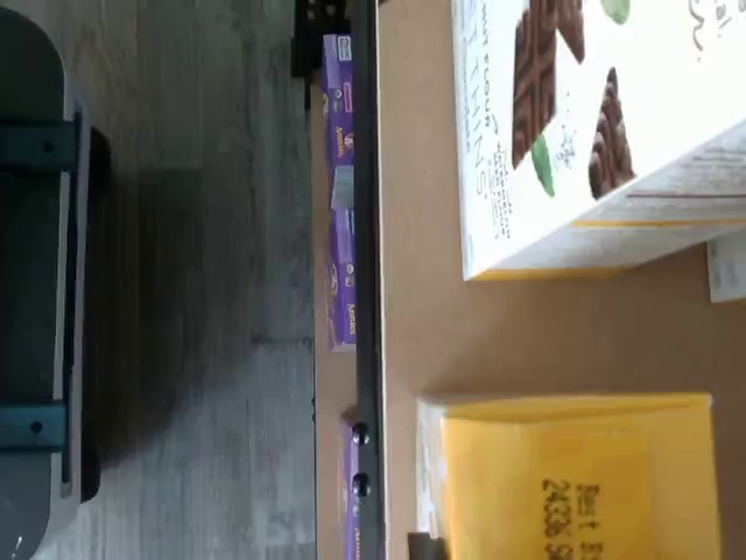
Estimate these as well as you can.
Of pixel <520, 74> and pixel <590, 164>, pixel <590, 164> is higher.
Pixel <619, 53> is 131 mm above the shelf.
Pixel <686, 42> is 152 mm above the shelf.
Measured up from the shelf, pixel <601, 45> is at 125 mm.
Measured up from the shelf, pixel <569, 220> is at 98 mm.
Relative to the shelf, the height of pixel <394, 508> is 0 mm.
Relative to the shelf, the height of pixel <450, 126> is 0 mm.
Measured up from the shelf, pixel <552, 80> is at 100 mm.
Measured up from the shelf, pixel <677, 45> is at 149 mm.
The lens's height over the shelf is 247 mm.
